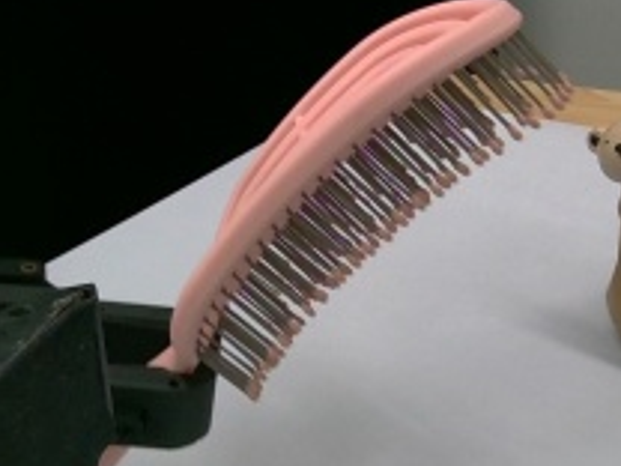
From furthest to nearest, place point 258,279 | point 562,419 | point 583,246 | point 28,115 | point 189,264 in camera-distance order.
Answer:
point 28,115
point 189,264
point 583,246
point 562,419
point 258,279

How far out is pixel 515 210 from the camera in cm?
38.1

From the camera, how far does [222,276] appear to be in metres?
0.151

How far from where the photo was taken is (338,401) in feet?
0.967

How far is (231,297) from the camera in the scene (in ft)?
0.511

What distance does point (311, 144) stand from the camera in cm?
13.6

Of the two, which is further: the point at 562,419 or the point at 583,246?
the point at 583,246

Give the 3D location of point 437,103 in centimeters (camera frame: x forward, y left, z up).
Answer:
(14.0, -2.8, 2.8)

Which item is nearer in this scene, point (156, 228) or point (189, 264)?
point (189, 264)

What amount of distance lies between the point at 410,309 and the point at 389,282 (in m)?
0.029

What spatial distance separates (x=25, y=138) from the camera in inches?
45.85

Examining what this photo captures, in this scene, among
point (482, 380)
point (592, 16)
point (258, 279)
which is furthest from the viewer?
point (592, 16)

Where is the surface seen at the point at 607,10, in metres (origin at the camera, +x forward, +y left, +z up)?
(1.426, -0.664, 0.496)

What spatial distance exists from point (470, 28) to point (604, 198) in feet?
0.882

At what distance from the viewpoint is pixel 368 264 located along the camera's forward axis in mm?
381

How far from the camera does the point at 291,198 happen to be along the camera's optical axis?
14.1 centimetres

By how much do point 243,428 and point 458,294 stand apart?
12.8 centimetres

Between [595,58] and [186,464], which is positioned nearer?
[186,464]

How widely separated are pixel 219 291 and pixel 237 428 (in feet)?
0.545

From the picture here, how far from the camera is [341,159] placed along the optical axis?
140 millimetres

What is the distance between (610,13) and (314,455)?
1.454 metres

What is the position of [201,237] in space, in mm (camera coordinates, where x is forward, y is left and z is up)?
(472, 77, -4)

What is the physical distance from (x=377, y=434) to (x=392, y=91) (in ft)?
0.592
